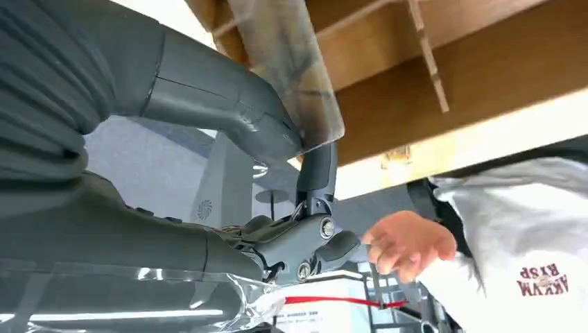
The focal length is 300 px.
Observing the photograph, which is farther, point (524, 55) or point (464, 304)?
point (464, 304)

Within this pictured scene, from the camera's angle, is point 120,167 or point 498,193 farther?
point 120,167

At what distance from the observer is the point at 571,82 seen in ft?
0.457

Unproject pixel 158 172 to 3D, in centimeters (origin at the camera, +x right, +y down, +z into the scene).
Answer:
(-92.3, 2.6, 202.9)

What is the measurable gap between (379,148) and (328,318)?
16.872 feet

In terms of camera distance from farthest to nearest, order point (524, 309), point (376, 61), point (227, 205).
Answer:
1. point (227, 205)
2. point (524, 309)
3. point (376, 61)

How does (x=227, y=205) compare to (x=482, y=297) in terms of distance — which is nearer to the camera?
(x=482, y=297)

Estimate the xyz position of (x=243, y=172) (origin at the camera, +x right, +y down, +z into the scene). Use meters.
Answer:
(-0.242, 0.018, 1.415)

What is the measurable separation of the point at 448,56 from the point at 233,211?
119.8cm

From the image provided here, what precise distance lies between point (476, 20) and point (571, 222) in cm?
67.1

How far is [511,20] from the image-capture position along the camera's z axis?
16.5 cm

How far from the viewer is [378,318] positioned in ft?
17.503

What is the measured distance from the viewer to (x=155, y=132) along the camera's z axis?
1.628 meters

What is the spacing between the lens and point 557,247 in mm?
596

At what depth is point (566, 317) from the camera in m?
0.566

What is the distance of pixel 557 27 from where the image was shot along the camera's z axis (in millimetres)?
151

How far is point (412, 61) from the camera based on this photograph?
200 mm

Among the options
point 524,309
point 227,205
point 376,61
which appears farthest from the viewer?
point 227,205

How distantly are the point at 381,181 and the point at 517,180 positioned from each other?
0.381 metres

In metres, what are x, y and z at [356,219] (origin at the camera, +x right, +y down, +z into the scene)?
(0.668, 0.554, 3.258)

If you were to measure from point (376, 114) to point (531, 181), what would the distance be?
0.678 metres

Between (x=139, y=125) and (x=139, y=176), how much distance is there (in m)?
0.644

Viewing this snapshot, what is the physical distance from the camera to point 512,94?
150 mm
